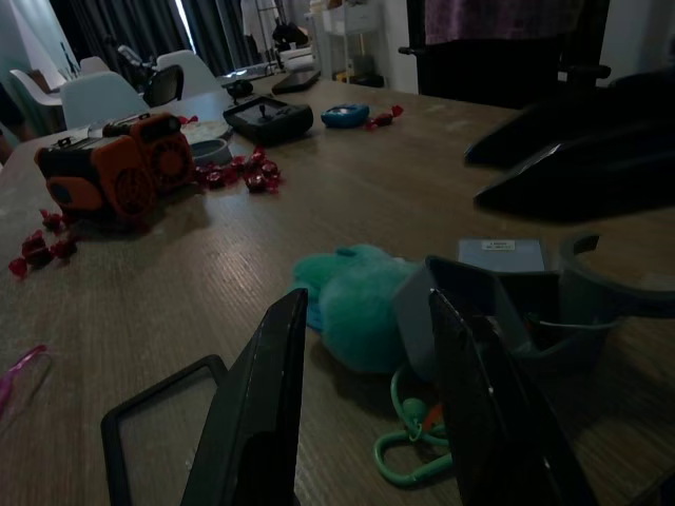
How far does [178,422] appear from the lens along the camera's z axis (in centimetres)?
22.0

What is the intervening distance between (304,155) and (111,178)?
0.230m

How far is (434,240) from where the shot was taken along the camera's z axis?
0.324 meters

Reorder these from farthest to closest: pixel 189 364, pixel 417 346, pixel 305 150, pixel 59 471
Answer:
1. pixel 305 150
2. pixel 189 364
3. pixel 59 471
4. pixel 417 346

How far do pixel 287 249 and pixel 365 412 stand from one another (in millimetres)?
177

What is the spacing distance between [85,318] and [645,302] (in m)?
0.354

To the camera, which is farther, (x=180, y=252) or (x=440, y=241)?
(x=180, y=252)

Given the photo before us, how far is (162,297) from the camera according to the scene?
1.064ft

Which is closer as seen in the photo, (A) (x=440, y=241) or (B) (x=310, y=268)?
(B) (x=310, y=268)

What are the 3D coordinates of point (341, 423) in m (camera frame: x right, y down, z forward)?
(0.002, 0.082, 0.203)

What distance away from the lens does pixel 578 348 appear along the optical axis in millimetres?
190

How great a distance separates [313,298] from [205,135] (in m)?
0.579

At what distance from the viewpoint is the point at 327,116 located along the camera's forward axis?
635 mm

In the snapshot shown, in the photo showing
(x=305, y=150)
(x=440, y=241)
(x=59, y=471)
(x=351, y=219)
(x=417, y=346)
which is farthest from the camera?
(x=305, y=150)

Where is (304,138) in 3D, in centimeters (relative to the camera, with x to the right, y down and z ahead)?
(-4.9, -16.9, 61.6)

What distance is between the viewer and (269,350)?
0.263 ft

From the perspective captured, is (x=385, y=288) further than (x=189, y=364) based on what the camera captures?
No

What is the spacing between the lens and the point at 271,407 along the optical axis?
2.67 inches

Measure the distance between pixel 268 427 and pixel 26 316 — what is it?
1.192ft

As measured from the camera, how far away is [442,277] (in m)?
0.193

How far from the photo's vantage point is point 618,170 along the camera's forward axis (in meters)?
0.128

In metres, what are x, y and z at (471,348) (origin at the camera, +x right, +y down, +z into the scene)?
(0.026, 0.019, 0.082)

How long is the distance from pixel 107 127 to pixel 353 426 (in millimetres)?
485
